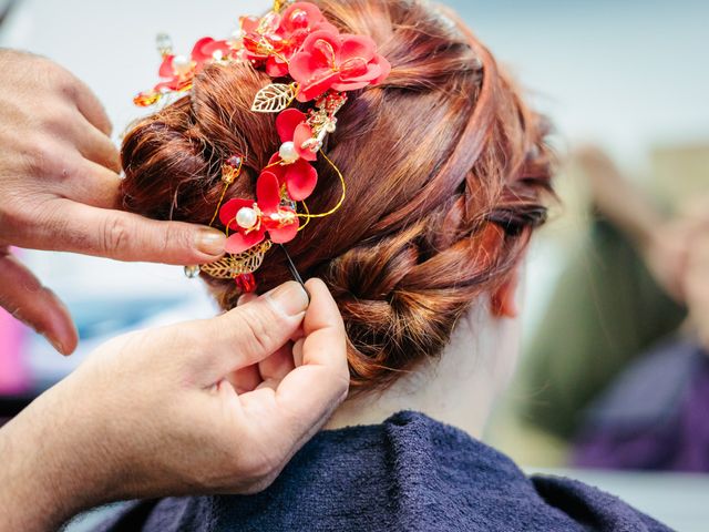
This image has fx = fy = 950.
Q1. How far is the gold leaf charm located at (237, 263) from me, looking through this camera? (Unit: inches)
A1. Roughly 15.5 inches

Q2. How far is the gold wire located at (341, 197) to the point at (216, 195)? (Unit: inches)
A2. Roughly 2.0 inches

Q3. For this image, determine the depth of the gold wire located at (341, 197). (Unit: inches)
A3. Roughly 15.2 inches

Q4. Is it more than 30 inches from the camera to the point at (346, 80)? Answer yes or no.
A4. No

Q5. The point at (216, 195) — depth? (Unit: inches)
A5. Roughly 15.1 inches

